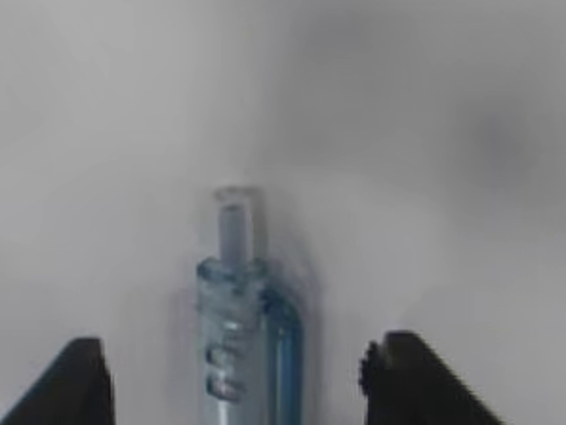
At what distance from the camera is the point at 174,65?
0.440 feet

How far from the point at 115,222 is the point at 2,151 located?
20 mm

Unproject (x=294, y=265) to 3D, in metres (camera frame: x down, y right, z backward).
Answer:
(0.008, 0.002, -0.142)

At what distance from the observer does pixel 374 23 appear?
0.131 m

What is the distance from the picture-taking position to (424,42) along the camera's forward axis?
0.432 feet

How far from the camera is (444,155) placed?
0.136 meters

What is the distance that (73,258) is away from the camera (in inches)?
5.64

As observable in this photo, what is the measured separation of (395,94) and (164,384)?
0.058 m

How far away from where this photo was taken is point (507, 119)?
134 millimetres

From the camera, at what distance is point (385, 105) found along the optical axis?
13.4 centimetres

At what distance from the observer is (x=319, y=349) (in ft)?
0.477

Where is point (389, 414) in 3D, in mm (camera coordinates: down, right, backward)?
(22, 12, -105)

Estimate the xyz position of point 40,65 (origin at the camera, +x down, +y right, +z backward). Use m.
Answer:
(-0.022, -0.036, -0.135)

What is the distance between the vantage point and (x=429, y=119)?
135 mm

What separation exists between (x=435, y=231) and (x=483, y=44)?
28mm

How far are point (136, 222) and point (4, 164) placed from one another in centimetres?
2.2

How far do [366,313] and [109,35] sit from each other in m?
0.057
